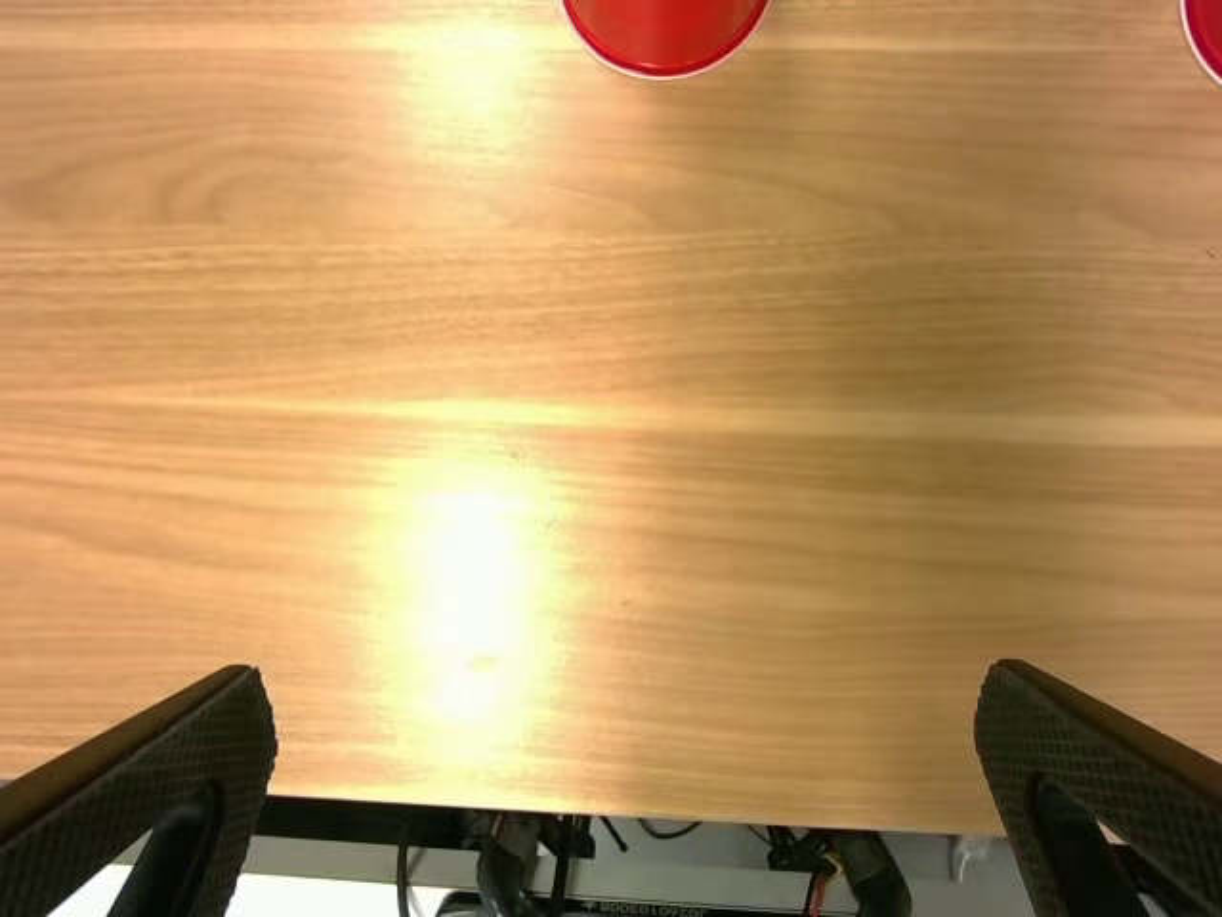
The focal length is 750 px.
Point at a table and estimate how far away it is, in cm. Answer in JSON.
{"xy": [764, 575], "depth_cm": 32.5}
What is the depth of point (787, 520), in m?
0.32
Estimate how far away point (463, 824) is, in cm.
35.2
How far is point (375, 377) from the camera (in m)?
0.33
